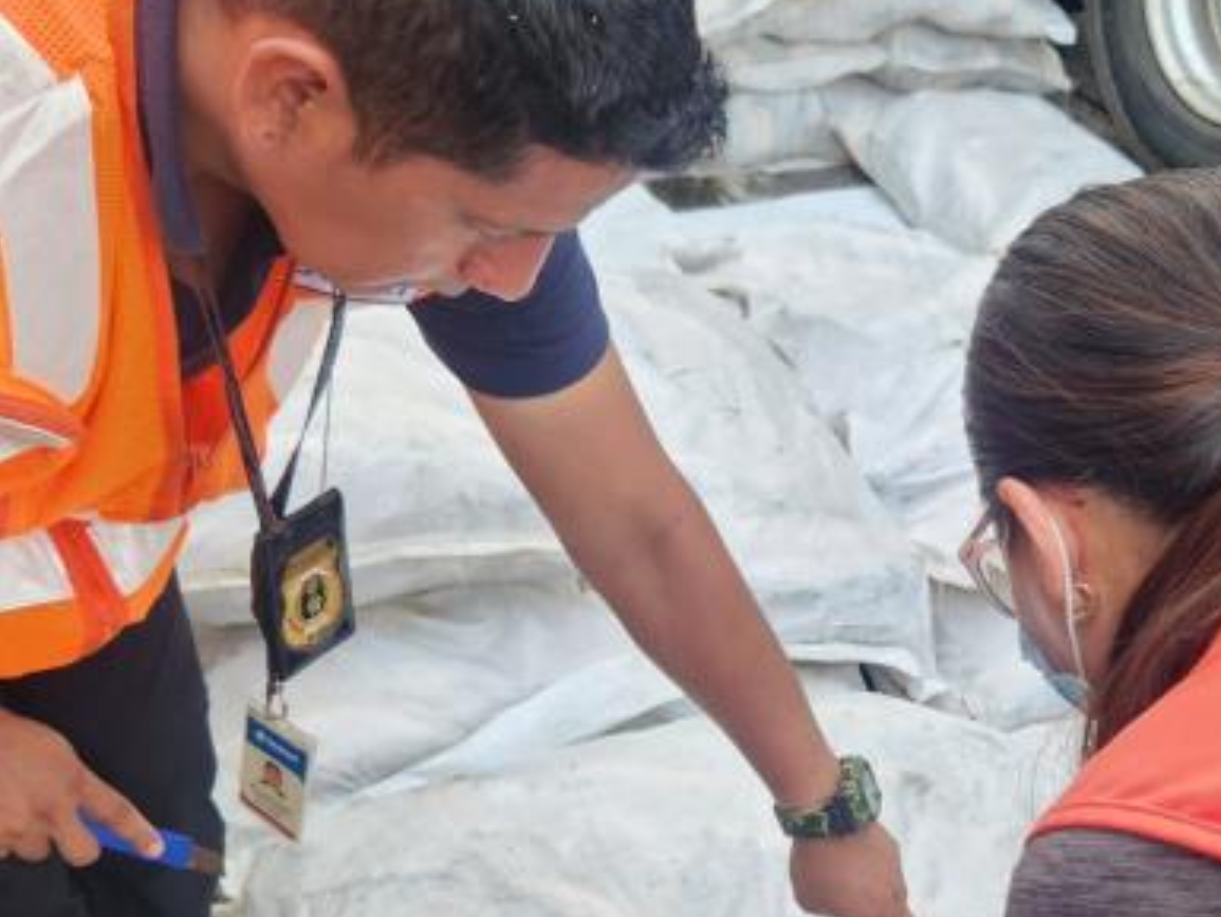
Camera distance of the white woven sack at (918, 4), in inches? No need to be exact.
Maybe 148 inches.

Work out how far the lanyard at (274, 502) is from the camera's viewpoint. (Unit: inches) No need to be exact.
I'd estimate 76 inches.

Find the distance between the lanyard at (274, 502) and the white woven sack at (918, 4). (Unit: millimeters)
2072 millimeters

